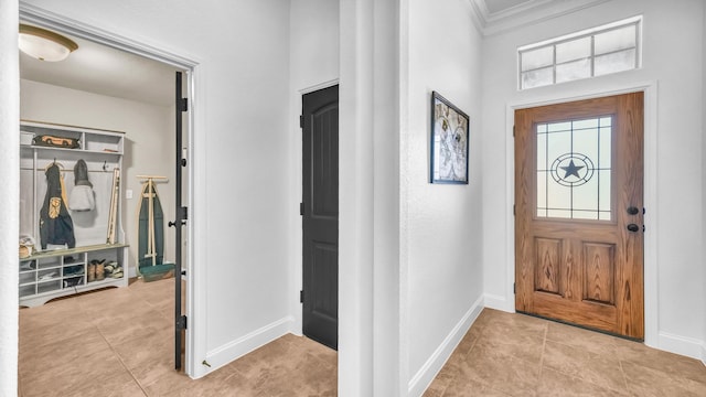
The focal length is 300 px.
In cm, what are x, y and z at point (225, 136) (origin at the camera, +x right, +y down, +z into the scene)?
(-92, -45, 214)

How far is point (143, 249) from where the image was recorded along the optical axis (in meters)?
4.54

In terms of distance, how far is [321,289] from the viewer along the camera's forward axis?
244cm

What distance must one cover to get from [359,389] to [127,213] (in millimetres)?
4659

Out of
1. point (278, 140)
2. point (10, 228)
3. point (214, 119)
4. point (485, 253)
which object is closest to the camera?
point (10, 228)

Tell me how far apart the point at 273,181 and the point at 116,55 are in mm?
2309

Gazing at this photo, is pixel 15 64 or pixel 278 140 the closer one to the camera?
pixel 15 64

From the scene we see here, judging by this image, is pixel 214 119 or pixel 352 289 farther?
pixel 214 119

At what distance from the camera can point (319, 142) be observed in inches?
96.7

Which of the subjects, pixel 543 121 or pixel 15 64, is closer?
pixel 15 64

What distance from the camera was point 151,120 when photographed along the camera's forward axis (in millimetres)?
4727

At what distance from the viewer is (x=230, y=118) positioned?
216 cm

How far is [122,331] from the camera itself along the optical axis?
106 inches

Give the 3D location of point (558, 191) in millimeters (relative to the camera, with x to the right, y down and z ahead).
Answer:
(1935, -67, 2787)

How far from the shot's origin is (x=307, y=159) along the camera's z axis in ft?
8.34

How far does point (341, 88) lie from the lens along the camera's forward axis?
1.49 m

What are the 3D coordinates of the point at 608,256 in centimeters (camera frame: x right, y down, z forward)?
(221, 50, 256)

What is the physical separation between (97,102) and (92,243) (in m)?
1.98

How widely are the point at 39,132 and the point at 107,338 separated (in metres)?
2.89

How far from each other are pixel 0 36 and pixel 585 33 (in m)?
3.68

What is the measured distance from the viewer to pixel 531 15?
2824 mm

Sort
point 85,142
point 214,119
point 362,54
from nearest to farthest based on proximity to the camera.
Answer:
1. point 362,54
2. point 214,119
3. point 85,142

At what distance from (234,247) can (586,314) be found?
121 inches
